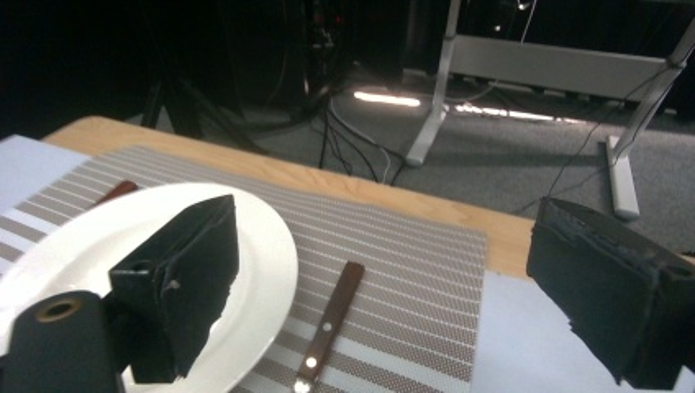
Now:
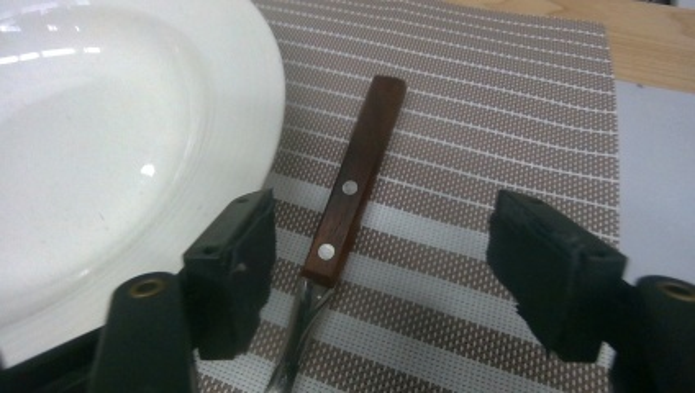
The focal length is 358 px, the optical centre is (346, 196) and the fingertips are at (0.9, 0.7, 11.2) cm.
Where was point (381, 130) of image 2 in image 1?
[348, 292]
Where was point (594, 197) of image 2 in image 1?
[463, 340]
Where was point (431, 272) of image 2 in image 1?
[368, 379]
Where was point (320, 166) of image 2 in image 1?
[312, 312]
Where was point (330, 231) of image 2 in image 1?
[314, 351]
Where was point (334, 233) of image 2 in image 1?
[316, 352]
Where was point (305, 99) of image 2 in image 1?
[307, 271]
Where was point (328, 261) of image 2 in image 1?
[312, 368]
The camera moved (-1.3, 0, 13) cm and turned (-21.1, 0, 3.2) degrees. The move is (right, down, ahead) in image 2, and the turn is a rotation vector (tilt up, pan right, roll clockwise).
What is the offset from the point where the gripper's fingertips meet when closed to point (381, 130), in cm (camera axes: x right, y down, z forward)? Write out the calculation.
Match in image 1: (348, 292)
Lens distortion: small
With the camera's turn undone = (348, 292) rotated by (21.1, 0, -3.2) degrees = (349, 158)
Disparity in x = 349 - 381 = -32 px
Pixels from centre = 349 - 346 = 3 px
Depth = (focal length * move right - pixels from centre * move ahead) / disparity = (358 * (-1.3) - 3 * 13) / (-32) = (-465.4 - 39) / (-32) = -504.4 / (-32) = 15.8 cm
Right of the camera = (x - centre x) * depth / focal length = (381 - 346) * 15.8 / 358 = 1.5 cm
Down from the camera = (y - centre y) * depth / focal length = (130 - 196) * 15.8 / 358 = -2.9 cm
Offset = (right, down, depth) - fingertips = (1.5, -2.9, 15.8) - (0.9, 0.7, 11.2) = (0.6, -3.6, 4.6) cm
Would closing now pinch that exact spot? no
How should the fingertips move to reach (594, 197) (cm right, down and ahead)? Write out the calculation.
Match in image 1: (463, 340)
Lens distortion: small
With the camera's turn undone = (463, 340) rotated by (21.1, 0, -3.2) degrees = (459, 195)
Disparity in x = 459 - 594 = -135 px
Pixels from centre = 459 - 346 = 113 px
Depth = (focal length * move right - pixels from centre * move ahead) / disparity = (358 * (-1.3) - 113 * 13) / (-135) = (-465.4 - 1469) / (-135) = -1934.4 / (-135) = 14.3 cm
Right of the camera = (x - centre x) * depth / focal length = (594 - 346) * 14.3 / 358 = 9.9 cm
Down from the camera = (y - centre y) * depth / focal length = (197 - 196) * 14.3 / 358 = 0.0 cm
Offset = (right, down, depth) - fingertips = (9.9, 0.0, 14.3) - (0.9, 0.7, 11.2) = (9.0, -0.7, 3.1) cm
Would closing now pinch that exact spot? no
